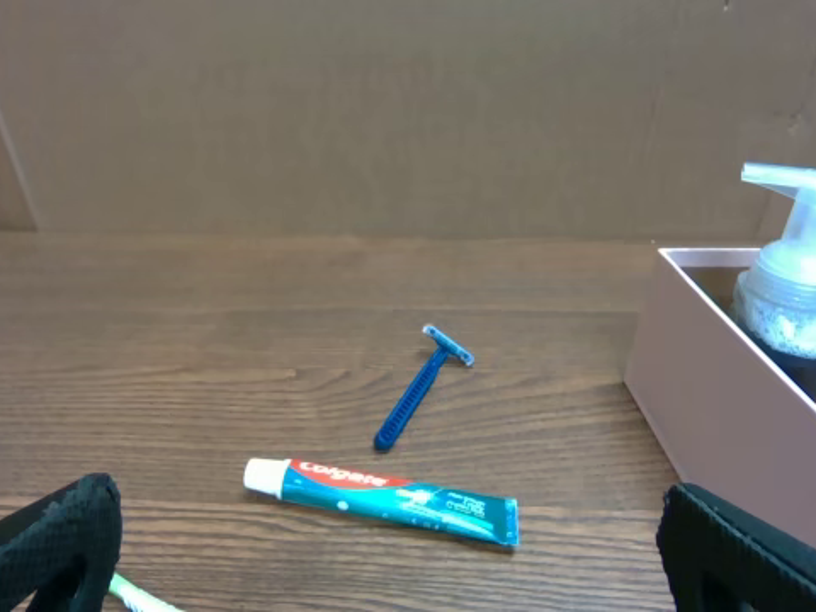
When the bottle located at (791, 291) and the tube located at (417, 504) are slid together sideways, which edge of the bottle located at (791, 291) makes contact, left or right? left
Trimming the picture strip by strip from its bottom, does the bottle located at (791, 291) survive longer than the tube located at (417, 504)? yes
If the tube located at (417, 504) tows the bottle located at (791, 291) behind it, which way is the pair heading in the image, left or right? left
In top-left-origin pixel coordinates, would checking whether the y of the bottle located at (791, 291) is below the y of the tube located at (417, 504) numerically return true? yes
